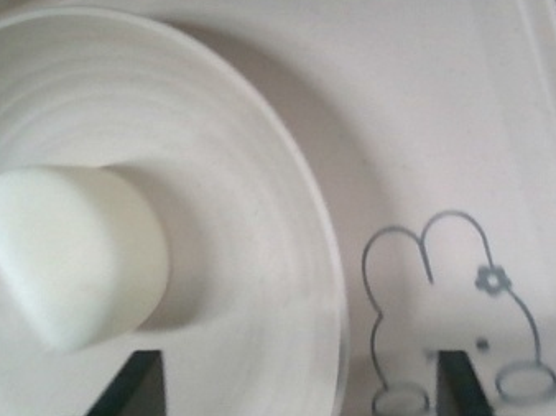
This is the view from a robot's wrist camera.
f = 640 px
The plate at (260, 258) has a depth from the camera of 21.8 centimeters.
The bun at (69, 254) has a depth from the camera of 20.0 centimeters.
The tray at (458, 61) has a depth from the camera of 19.1 centimeters.
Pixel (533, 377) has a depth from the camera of 19.0 centimeters.
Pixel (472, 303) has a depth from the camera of 19.6 centimeters.
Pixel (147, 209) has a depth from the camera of 22.1 centimeters.
